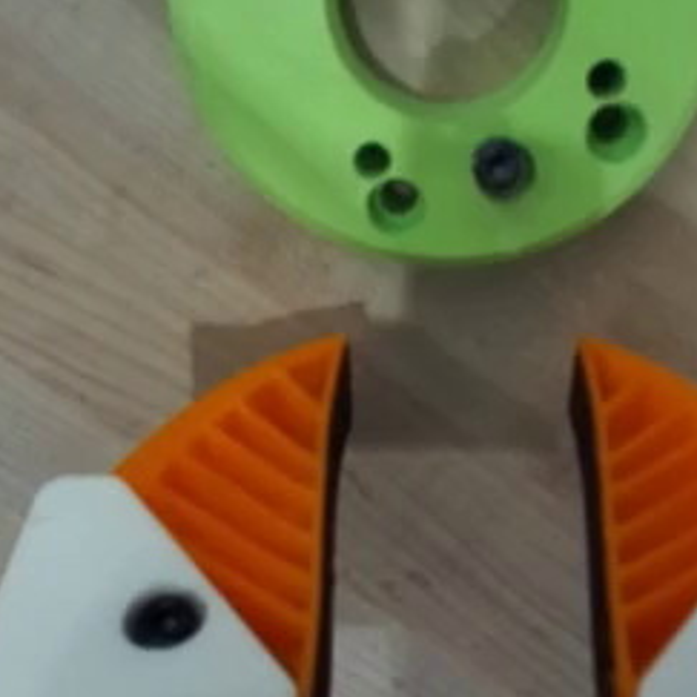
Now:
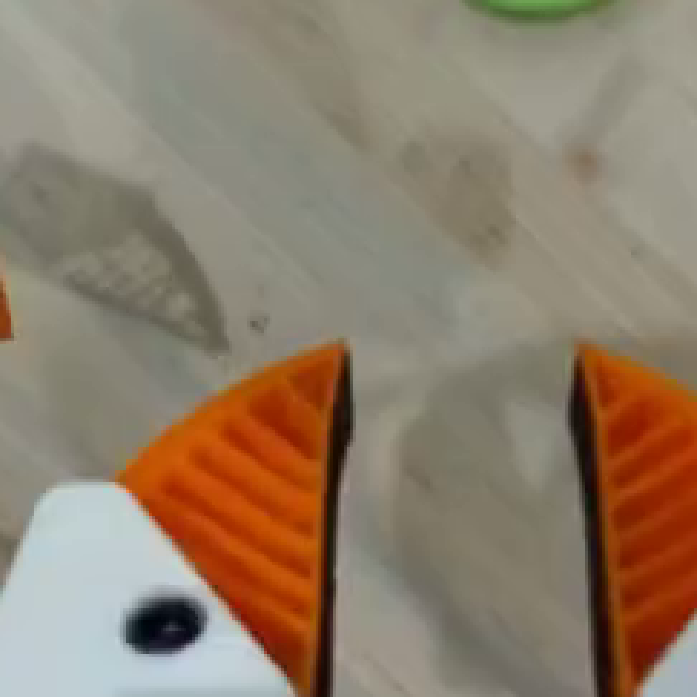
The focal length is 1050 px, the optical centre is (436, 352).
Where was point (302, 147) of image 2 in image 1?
[60, 468]
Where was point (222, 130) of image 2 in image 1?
out of view
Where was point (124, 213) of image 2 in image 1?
out of view
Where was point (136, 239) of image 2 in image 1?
out of view
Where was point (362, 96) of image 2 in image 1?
[150, 381]
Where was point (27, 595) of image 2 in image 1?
on the gripper
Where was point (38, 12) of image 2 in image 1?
out of view
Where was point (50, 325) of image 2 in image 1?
out of view
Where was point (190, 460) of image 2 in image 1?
on the gripper
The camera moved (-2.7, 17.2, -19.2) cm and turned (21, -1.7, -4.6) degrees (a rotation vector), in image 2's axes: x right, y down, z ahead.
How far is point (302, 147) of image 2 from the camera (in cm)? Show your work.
In image 1: (60, 468)
Lens distortion: small
Without the rotation = (60, 468) rotated by (-21, 1.7, 4.6) degrees = (30, 855)
Parallax in y = 855 − 147 = 708 px
Pixels from centre = 855 − 352 = 503 px
Depth = (focal length × move down − pixels from centre × move ahead) ÷ parallax = (1050 × 17.2 − 503 × (-19.2)) ÷ 708 = (18060 − (-9657.6)) ÷ 708 = 27717.6 ÷ 708 = 39.1 cm
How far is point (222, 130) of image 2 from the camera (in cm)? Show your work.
In image 1: out of view, so can't triangulate
Depth ≈ 39.4 cm
